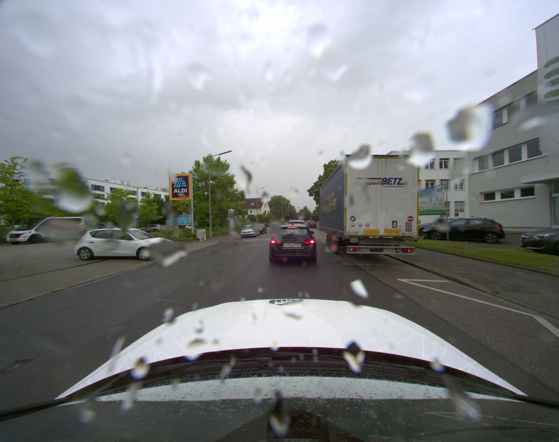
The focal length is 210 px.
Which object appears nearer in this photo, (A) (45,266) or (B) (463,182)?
(A) (45,266)

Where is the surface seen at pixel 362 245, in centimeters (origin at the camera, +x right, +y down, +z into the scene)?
(384, 124, 1018)

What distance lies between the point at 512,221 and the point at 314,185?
26450 mm

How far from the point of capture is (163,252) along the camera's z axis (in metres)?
10.0

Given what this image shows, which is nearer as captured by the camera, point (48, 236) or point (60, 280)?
point (60, 280)

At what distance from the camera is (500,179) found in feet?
61.9

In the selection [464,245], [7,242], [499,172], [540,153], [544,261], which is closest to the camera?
[540,153]

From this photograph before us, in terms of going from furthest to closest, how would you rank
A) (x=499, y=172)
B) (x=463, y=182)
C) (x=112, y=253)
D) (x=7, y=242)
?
(x=463, y=182) > (x=7, y=242) > (x=499, y=172) > (x=112, y=253)

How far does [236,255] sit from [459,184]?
4199cm

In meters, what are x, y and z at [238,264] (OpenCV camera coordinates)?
(-1.61, 1.60, 7.57)

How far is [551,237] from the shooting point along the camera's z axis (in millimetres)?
7564

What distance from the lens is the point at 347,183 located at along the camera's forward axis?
7.31m

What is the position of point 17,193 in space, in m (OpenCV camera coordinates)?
(-27.25, -2.61, 21.44)

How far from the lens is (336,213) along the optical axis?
756 centimetres

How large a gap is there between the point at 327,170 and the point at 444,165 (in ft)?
128

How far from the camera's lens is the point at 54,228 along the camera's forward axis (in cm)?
2240

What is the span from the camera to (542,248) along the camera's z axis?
25.5 feet

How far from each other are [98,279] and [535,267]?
1290 cm

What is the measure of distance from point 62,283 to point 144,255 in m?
3.70

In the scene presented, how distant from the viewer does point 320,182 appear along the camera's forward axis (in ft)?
120

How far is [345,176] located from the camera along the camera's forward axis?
7.34 meters

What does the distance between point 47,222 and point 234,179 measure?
20818 mm

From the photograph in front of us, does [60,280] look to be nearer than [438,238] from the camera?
Yes
